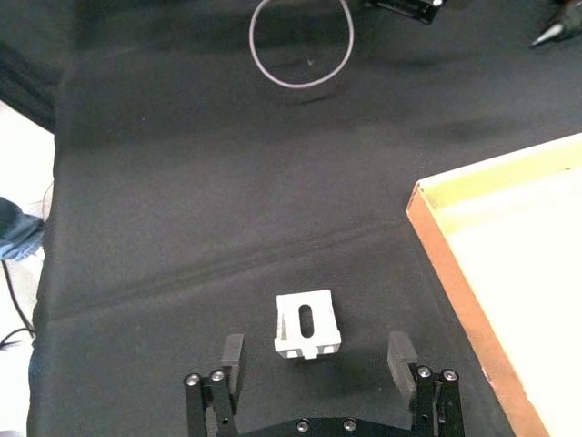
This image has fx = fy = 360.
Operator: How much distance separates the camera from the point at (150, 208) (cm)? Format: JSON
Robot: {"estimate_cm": 27.9}
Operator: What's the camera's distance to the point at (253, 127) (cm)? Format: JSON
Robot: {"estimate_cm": 30.9}
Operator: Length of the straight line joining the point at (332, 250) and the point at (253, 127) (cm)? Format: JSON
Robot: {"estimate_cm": 13.1}
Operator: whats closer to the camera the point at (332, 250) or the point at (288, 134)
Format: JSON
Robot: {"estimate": "point at (332, 250)"}
